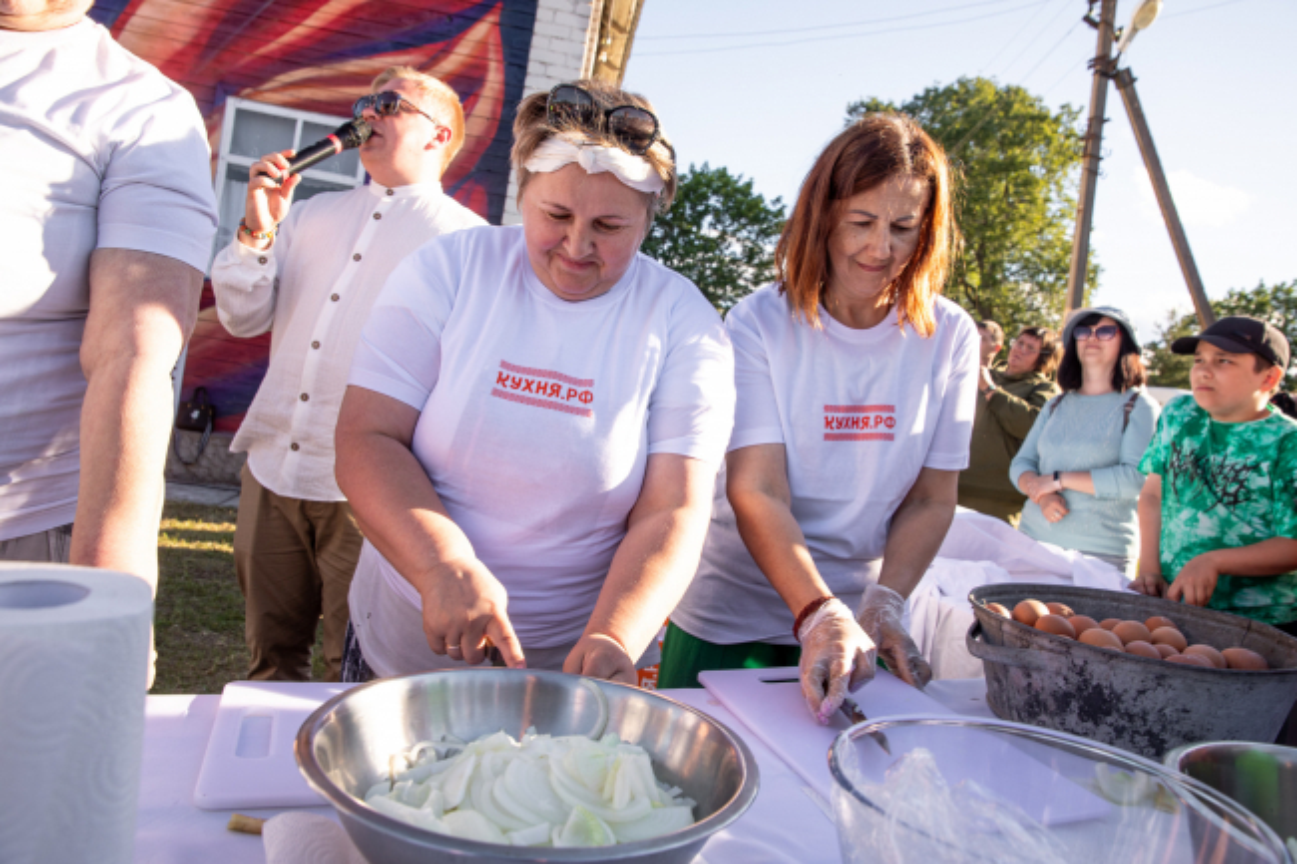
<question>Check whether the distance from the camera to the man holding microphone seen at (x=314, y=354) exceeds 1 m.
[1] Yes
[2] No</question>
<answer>[1] Yes</answer>
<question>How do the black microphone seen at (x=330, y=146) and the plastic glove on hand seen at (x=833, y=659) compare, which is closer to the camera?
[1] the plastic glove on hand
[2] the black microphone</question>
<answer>[1] the plastic glove on hand</answer>
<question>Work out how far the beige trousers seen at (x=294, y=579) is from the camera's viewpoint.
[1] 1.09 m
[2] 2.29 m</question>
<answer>[2] 2.29 m</answer>
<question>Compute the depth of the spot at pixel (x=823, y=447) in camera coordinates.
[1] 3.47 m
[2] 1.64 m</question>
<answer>[2] 1.64 m</answer>
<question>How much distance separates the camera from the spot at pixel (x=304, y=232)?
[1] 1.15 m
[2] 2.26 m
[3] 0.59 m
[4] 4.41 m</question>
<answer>[2] 2.26 m</answer>
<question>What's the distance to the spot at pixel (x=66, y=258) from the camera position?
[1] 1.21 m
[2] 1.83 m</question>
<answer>[1] 1.21 m</answer>
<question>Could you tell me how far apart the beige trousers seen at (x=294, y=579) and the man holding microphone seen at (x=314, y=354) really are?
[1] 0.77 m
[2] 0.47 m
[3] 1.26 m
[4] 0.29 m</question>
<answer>[2] 0.47 m</answer>
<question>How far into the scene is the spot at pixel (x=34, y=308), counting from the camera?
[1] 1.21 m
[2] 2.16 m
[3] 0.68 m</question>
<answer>[1] 1.21 m</answer>
